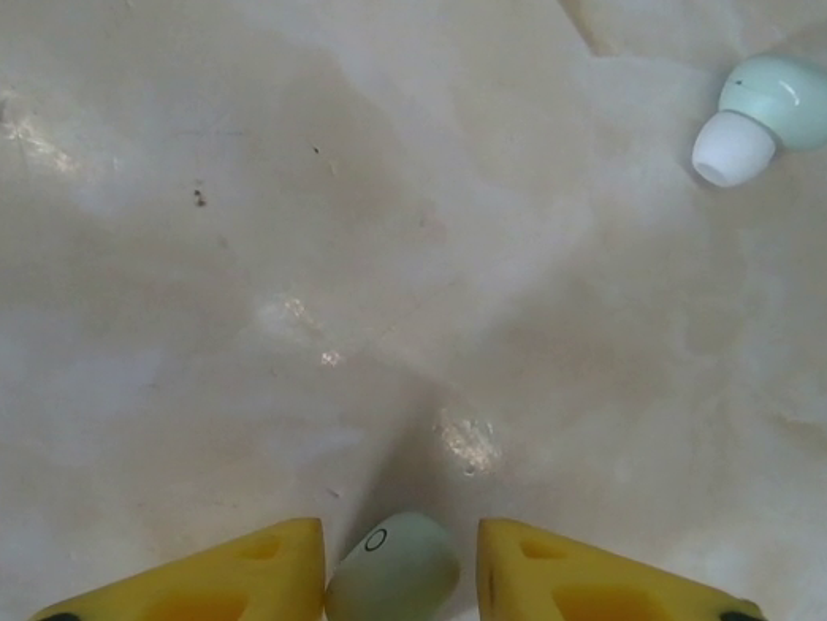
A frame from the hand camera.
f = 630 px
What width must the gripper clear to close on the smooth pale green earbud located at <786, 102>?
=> 17 millimetres.
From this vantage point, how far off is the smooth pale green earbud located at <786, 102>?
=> 99 millimetres.
